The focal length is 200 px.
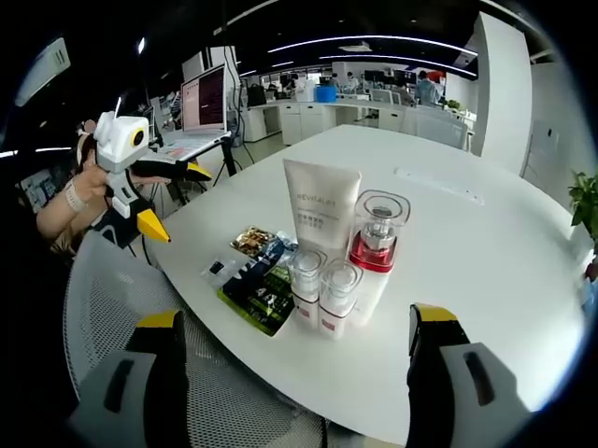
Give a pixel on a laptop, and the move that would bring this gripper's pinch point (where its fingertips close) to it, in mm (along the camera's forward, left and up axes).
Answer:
[207,106], offset (396, 310, 445)

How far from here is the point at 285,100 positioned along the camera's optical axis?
9.772ft

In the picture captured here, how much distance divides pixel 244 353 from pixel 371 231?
20.2 cm

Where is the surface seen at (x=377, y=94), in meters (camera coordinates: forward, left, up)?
(2.570, -1.346, 2.149)

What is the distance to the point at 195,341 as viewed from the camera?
8.07 inches

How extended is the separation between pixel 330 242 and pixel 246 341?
168mm

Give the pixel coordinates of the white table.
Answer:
(487, 243)

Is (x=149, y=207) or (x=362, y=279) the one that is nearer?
(x=362, y=279)

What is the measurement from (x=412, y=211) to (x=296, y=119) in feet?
8.87

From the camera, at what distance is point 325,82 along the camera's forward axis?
393.4 cm

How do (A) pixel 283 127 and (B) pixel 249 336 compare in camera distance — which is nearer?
(B) pixel 249 336

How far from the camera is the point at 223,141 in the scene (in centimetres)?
53.4

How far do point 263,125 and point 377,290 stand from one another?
374.7 centimetres

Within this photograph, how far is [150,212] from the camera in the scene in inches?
7.13

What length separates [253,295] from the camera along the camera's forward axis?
258 mm

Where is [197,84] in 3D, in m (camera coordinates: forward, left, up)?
(0.509, 0.359, 0.501)

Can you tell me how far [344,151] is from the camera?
2.200 feet

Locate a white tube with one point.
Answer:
(320, 210)

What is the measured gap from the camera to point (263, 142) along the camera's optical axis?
3.33 m

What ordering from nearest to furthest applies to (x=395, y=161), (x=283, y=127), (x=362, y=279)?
1. (x=362, y=279)
2. (x=395, y=161)
3. (x=283, y=127)
